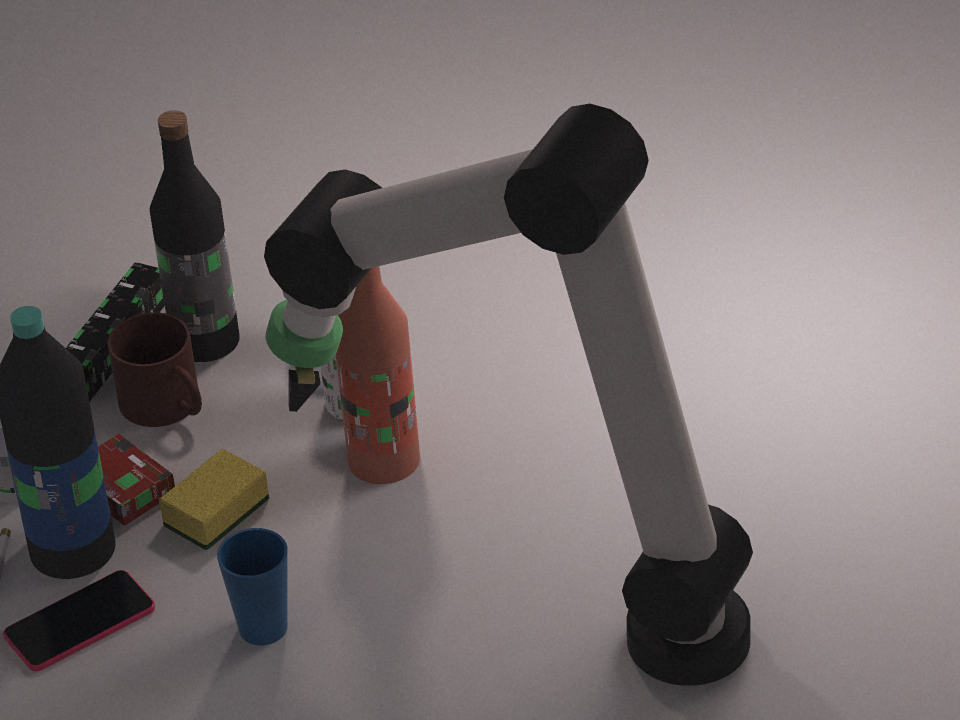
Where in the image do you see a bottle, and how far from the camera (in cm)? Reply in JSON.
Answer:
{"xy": [377, 385], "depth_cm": 304.0}

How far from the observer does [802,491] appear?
308.7 cm

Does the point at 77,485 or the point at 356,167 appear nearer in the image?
the point at 77,485

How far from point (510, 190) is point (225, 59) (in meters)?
1.19

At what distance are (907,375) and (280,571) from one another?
2.428 feet

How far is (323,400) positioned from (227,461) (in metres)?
0.17

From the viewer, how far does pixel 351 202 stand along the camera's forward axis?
2.78 meters

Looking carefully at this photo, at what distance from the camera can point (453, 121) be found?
3.60 meters

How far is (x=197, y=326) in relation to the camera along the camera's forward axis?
128.25 inches

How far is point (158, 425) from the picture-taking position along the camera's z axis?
3214mm

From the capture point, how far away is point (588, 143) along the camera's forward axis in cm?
258.8

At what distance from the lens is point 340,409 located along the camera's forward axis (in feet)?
10.47

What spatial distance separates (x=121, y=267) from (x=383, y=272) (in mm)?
300

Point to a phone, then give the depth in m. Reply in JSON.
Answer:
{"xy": [78, 620], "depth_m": 2.993}

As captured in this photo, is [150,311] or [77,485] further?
[150,311]

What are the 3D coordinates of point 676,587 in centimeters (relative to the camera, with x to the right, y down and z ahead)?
(18.3, 21.2, 281.6)

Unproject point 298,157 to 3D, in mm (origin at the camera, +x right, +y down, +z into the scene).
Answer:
(-214, -239, 3561)

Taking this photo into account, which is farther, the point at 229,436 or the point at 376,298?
the point at 229,436

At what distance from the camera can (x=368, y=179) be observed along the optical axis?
2.84 m
